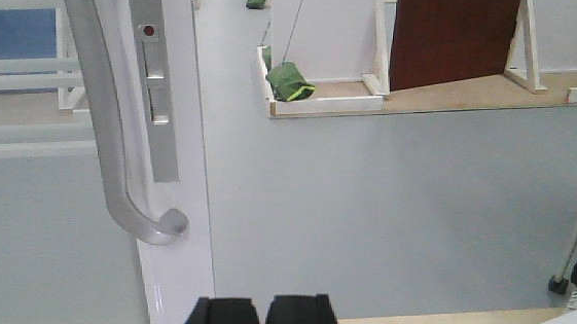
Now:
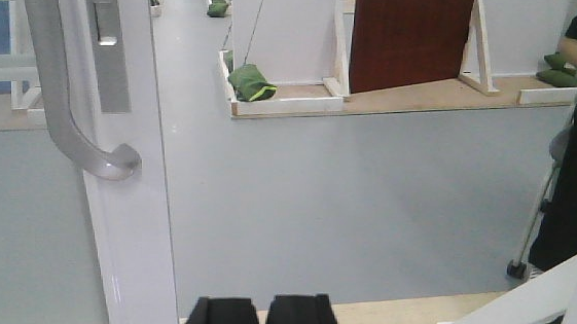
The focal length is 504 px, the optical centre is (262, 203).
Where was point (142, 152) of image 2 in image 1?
[189, 215]
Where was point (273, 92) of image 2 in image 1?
[311, 91]
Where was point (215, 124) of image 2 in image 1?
[253, 124]
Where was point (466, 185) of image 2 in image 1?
[508, 192]
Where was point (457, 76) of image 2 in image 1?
[502, 72]
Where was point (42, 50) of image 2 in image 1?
[101, 134]
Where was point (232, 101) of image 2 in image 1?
[271, 100]
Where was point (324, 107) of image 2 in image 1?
[363, 106]
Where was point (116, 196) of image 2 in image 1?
[165, 254]
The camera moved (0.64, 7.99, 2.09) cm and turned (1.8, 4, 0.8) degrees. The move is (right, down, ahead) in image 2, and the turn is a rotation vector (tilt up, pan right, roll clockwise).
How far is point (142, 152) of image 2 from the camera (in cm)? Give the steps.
Same point in image 1: (189, 215)
Lens distortion: small
Corrected for the turn = (189, 215) rotated by (-1.8, -4, -0.8) degrees = (153, 232)
Disparity in y = 232 - 152 = 80 px
Pixels from centre = 232 - 203 = 29 px
Depth = (focal length × move down - pixels from centre × move ahead) / disparity = (504 × 7.99 - 29 × 2.09) / 80 = (4026.96 - 60.61) / 80 = 3966.35 / 80 = 49.6 cm
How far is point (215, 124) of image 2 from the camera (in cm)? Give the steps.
Same point in image 1: (253, 124)
Lens distortion: small
Corrected for the turn = (253, 124) rotated by (-1.8, -4, -0.8) degrees = (217, 140)
Disparity in y = 140 - 124 = 16 px
Pixels from centre = 140 - 203 = -63 px
Depth = (focal length × move down - pixels from centre × move ahead) / disparity = (504 × 7.99 - (-63) × 2.09) / 16 = (4026.96 - (-131.67)) / 16 = 4158.63 / 16 = 259.9 cm
